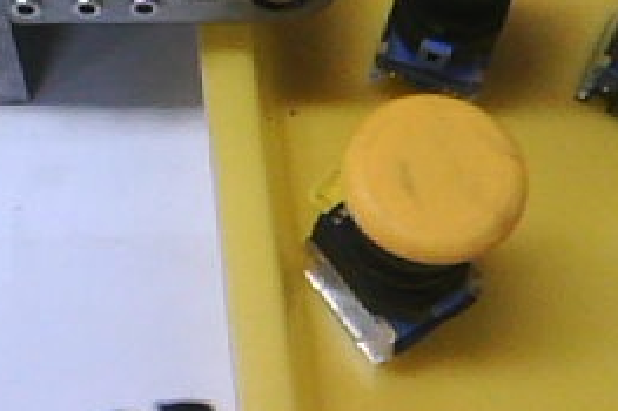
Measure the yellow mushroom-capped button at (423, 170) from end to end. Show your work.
Physical size ~ 3.6 cm
Opposite edges: (369, 116), (495, 243)
Size in pixels = sqrt((495 - 369)**2 + (243 - 116)**2) = 179 px
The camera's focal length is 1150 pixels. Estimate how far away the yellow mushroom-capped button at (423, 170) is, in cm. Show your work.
Distance = focal length * physical size / size in pixels = 1150 * 3.6 / 179 = 23.1 cm
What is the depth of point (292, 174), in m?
0.320
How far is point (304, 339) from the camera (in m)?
0.295
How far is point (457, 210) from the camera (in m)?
0.234
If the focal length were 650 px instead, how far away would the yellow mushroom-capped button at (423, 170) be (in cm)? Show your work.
Distance = focal length * physical size / size in pixels = 650 * 3.6 / 179 = 13.1 cm
